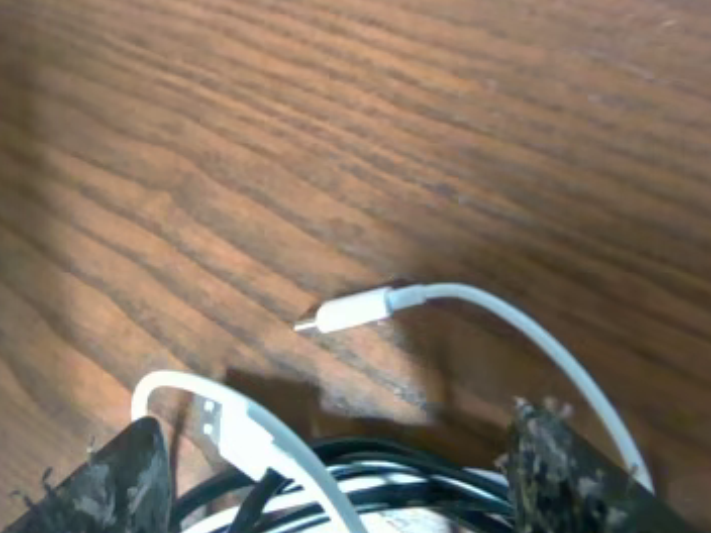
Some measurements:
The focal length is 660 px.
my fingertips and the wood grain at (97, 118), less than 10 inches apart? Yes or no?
yes
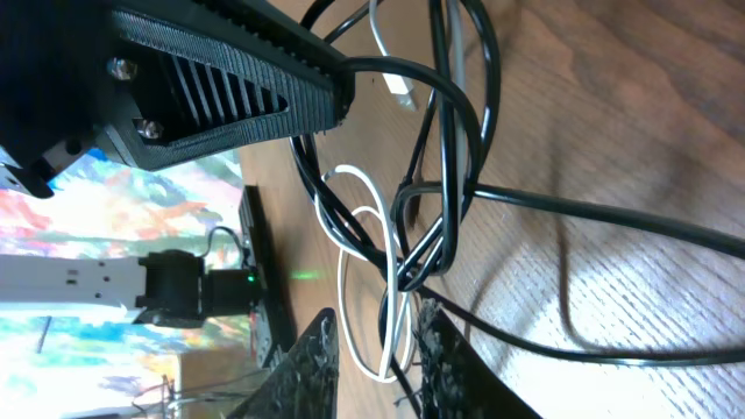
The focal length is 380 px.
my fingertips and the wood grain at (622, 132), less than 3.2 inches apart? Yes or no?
no
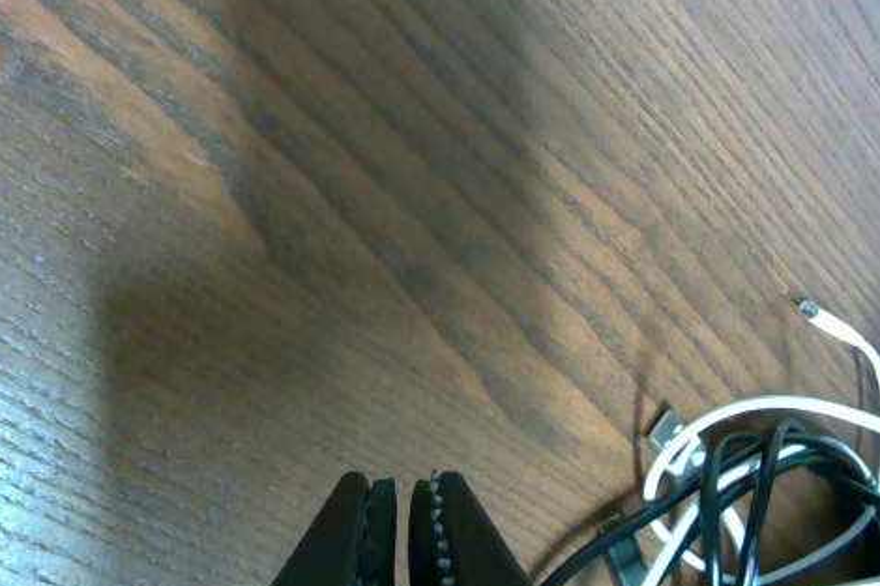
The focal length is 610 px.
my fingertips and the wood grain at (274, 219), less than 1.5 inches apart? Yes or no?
no
